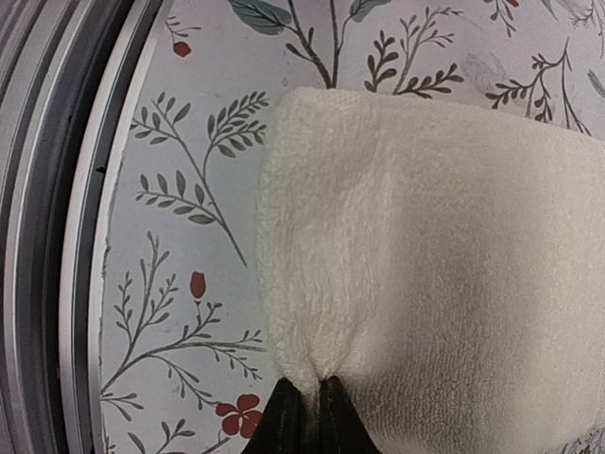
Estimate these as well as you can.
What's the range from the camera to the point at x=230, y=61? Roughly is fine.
Looking through the camera, the point at x=230, y=61 is about 10 centimetres away.

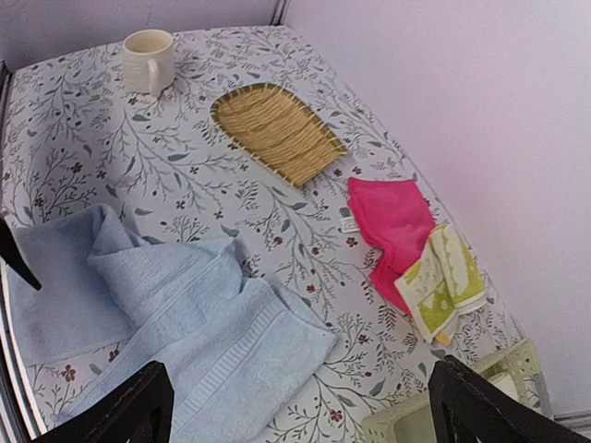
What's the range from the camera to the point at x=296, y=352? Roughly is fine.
Looking through the camera, the point at x=296, y=352 is about 35 centimetres away.

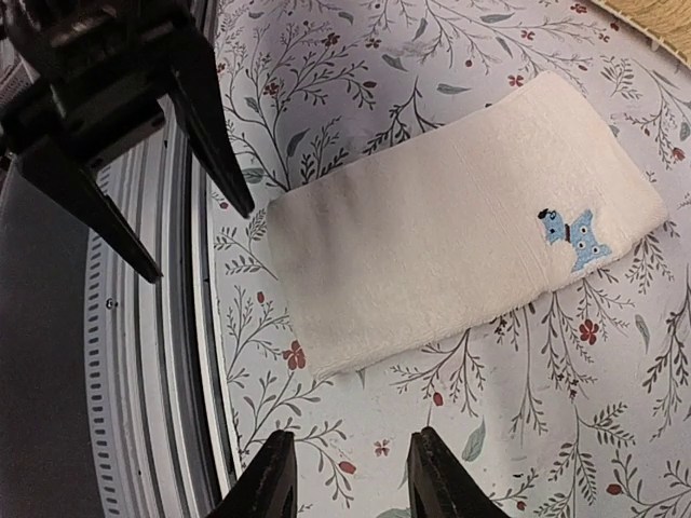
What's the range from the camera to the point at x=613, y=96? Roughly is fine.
Looking through the camera, the point at x=613, y=96 is about 22 centimetres away.

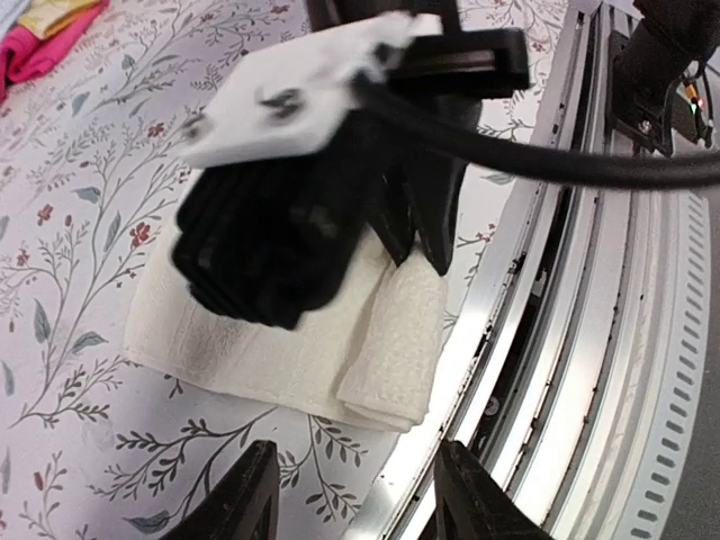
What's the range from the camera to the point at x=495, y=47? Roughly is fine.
Looking through the camera, the point at x=495, y=47 is about 9 centimetres away.

